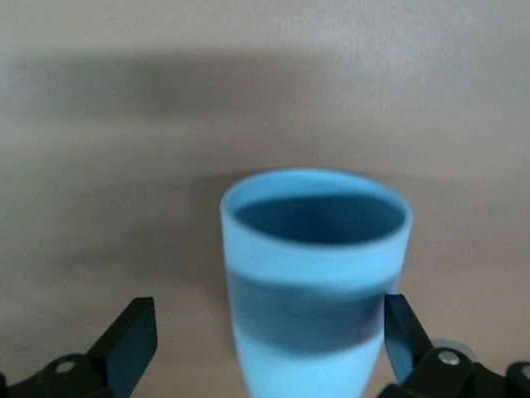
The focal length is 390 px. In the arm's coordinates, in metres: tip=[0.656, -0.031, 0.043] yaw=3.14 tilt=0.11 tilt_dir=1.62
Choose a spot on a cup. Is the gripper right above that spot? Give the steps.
Cup: at (310, 295)
Spot straight below the gripper: (270, 302)
Error right in the image ≈ 0.016 m
Error up in the image ≈ 0.015 m
Image right, in the arm's axes = (cos(yaw), sin(yaw)) = (cos(3.14), sin(3.14)) = (-1.000, 0.002)
Image up, in the arm's axes = (-sin(yaw), cos(yaw)) = (-0.002, -1.000)
Move = error right × image right + error up × image up = 0.016 × (-1.000, 0.002) + 0.015 × (-0.002, -1.000) = (-0.016, -0.015) m
New position = tip + move = (0.656, -0.031) + (-0.016, -0.015) = (0.640, -0.046) m
Distance to move = √((-0.016)² + (-0.015)²) = 0.022 m
Lined up (within 0.02 m)? 0.022 ≥ 0.02, so no
